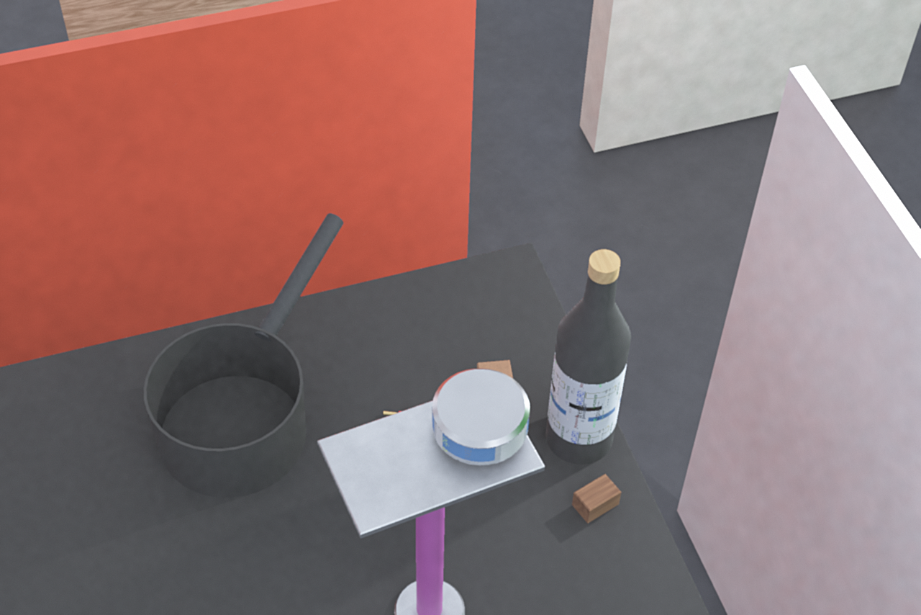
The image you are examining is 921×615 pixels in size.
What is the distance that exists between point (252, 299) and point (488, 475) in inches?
38.24

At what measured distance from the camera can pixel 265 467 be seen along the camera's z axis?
1572 mm

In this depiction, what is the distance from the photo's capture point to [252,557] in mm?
1550

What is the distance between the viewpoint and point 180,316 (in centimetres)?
214.7

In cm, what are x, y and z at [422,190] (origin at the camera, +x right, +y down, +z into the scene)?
(-5.4, -16.8, 210.8)

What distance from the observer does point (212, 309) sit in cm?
215.8

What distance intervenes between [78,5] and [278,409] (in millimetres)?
1695

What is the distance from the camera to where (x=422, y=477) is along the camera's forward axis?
1268 millimetres

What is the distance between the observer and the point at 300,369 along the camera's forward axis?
1589 millimetres

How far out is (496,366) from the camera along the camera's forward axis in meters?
1.62

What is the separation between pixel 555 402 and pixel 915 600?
1.804 ft

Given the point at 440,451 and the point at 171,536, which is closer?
the point at 440,451

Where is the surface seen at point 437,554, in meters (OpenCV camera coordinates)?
(-0.022, 0.235, 1.399)

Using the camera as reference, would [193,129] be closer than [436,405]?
No

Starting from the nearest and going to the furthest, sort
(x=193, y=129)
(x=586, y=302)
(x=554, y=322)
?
(x=586, y=302)
(x=554, y=322)
(x=193, y=129)

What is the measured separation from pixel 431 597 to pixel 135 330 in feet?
2.79

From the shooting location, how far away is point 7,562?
1.54 metres
